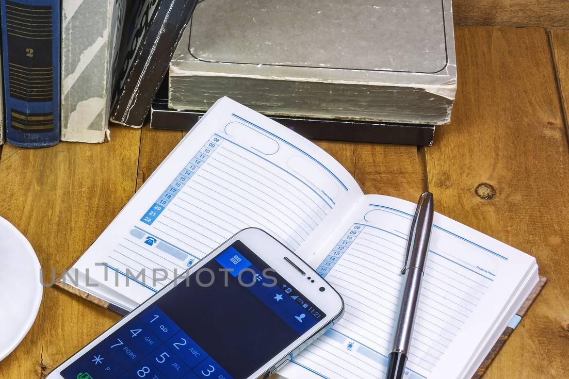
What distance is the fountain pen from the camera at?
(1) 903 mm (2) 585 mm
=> (2)
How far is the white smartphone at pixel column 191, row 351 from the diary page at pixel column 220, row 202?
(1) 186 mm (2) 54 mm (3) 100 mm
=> (3)
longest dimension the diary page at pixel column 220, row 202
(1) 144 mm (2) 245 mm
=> (1)
